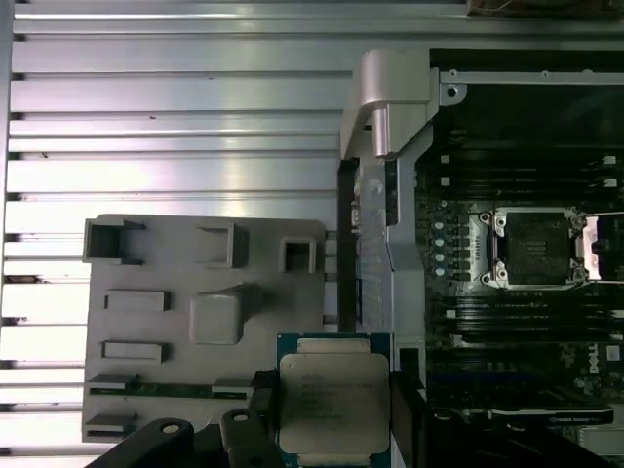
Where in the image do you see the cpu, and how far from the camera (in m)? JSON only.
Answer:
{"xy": [332, 403], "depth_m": 0.144}

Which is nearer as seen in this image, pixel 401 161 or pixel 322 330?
pixel 401 161

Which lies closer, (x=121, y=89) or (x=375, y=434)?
(x=375, y=434)

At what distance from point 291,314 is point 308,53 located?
0.254m

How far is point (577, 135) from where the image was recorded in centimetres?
31.5

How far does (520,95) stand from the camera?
8.84 inches

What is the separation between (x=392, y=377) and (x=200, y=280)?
0.827ft

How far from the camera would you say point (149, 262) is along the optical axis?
359 millimetres

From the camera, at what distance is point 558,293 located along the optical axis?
34.7cm

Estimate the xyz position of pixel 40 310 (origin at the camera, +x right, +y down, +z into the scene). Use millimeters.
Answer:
(-258, 68, 362)

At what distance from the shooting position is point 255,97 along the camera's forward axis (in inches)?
14.79

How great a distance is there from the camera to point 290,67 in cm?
37.7

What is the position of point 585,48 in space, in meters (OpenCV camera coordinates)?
(0.273, -0.190, 0.381)

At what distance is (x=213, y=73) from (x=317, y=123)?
0.114 meters

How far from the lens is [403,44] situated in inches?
14.95

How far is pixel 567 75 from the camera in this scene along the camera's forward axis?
206 millimetres

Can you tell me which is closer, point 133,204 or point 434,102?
point 434,102

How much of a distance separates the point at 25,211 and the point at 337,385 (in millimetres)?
371
